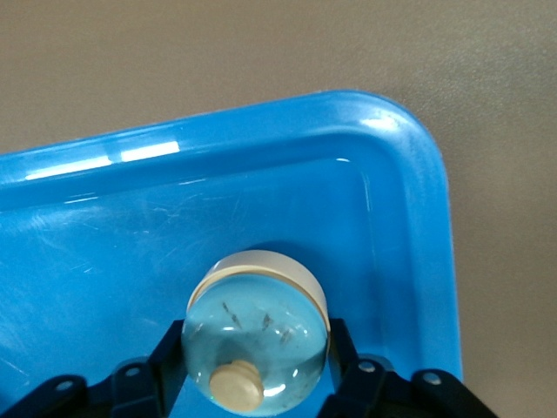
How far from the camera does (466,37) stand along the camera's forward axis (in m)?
0.134

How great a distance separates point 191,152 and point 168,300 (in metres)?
0.086

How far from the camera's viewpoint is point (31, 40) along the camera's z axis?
15.7 centimetres

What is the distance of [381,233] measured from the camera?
0.473 ft

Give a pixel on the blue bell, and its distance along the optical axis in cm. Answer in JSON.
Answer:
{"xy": [257, 344], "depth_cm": 11.4}

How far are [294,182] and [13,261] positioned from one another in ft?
0.515

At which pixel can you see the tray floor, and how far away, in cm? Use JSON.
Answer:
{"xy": [104, 252], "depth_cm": 17.1}

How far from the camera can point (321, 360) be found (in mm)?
123

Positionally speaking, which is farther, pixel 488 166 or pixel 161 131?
pixel 488 166

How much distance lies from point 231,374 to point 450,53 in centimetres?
14.8

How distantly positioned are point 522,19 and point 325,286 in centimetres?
13.5

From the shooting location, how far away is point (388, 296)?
150 millimetres

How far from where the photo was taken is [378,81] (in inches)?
5.56

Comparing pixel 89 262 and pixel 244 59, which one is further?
pixel 89 262

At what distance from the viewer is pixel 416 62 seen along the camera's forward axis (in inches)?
5.43

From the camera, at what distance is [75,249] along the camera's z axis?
0.565 feet

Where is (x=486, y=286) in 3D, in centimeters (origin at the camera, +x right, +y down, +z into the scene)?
(9.3, 3.5, 15.2)

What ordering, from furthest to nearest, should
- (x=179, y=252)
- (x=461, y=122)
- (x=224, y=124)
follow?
(x=179, y=252), (x=461, y=122), (x=224, y=124)

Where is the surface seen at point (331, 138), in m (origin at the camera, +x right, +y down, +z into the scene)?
(0.018, -0.026, 0.122)
